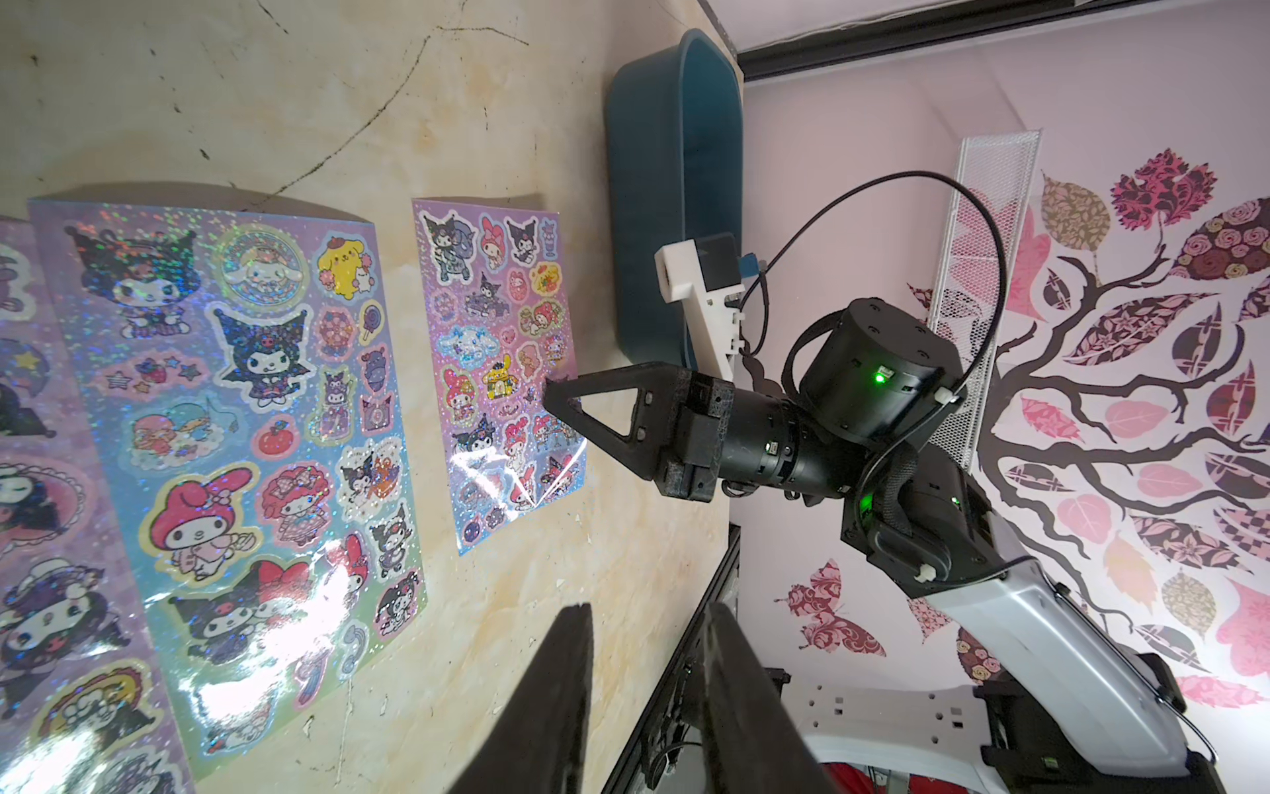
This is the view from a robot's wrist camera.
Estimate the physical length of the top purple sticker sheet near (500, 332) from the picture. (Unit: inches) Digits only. 6.7
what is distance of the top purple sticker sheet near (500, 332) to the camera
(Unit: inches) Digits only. 9.8
